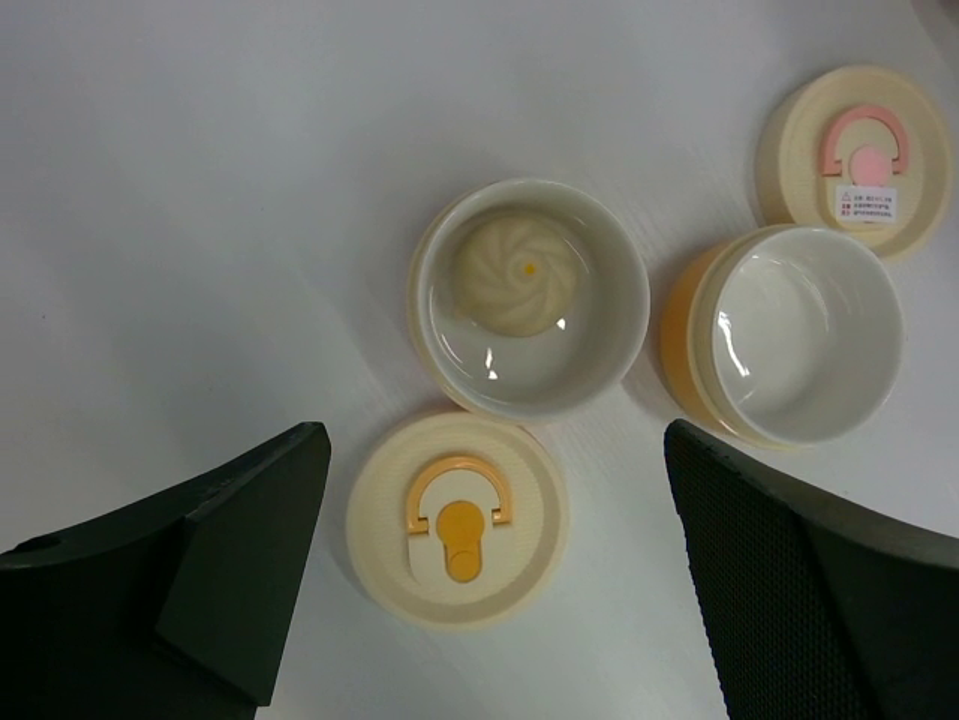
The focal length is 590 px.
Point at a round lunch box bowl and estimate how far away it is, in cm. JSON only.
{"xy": [534, 378], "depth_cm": 30.6}
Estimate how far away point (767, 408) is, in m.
0.327
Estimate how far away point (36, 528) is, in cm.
27.9
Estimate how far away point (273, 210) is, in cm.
29.3
